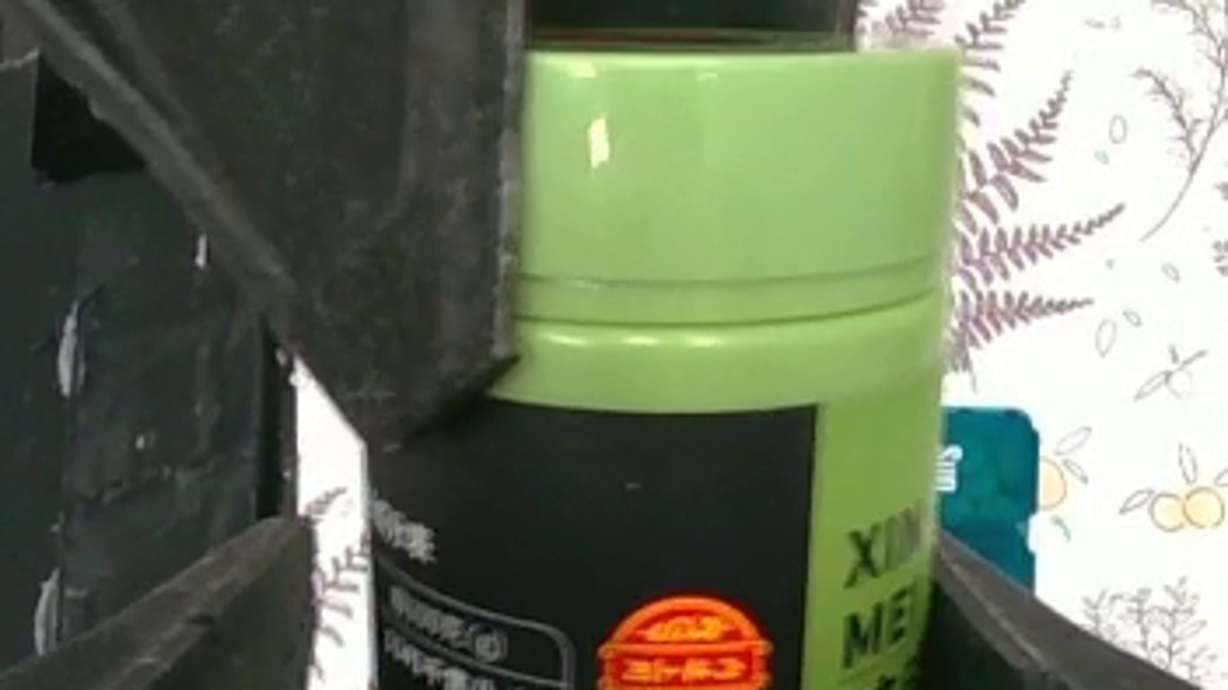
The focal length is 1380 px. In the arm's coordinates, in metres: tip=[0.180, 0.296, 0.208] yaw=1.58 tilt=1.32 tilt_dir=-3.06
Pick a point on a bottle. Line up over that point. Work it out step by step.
Bottle: pixel (655, 558)
Where the gripper would land: (593, 549)
Error right in the picture ~ 0.018 m
Error up in the picture ~ -0.016 m
Picture right, in the arm's axes = (cos(yaw), sin(yaw)) = (cos(1.58), sin(1.58)) = (-0.009, 1.000)
Picture up, in the arm's axes = (-sin(yaw), cos(yaw)) = (-1.000, -0.009)
Move = error right * picture right + error up * picture up = 0.018 * (-0.009, 1.000) + (-0.016) * (-1.000, -0.009) = (0.016, 0.018) m
New position = tip + move = (0.180, 0.296) + (0.016, 0.018) = (0.196, 0.314) m
Distance to move = sqrt(0.016**2 + 0.018**2) = 0.024 m
Already lined up (within 0.02 m)? 0.024 >= 0.02, so no
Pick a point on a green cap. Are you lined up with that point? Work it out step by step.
Green cap: pixel (757, 180)
Where the gripper would land: (593, 549)
Error right in the picture ~ 0.028 m
Error up in the picture ~ 0.005 m
Picture right, in the arm's axes = (cos(yaw), sin(yaw)) = (cos(1.58), sin(1.58)) = (-0.009, 1.000)
Picture up, in the arm's axes = (-sin(yaw), cos(yaw)) = (-1.000, -0.009)
Move = error right * picture right + error up * picture up = 0.028 * (-0.009, 1.000) + 0.005 * (-1.000, -0.009) = (-0.005, 0.028) m
New position = tip + move = (0.180, 0.296) + (-0.005, 0.028) = (0.175, 0.324) m
Distance to move = sqrt((-0.005)**2 + 0.028**2) = 0.028 m
Lined up (within 0.02 m)? 0.028 >= 0.02, so no
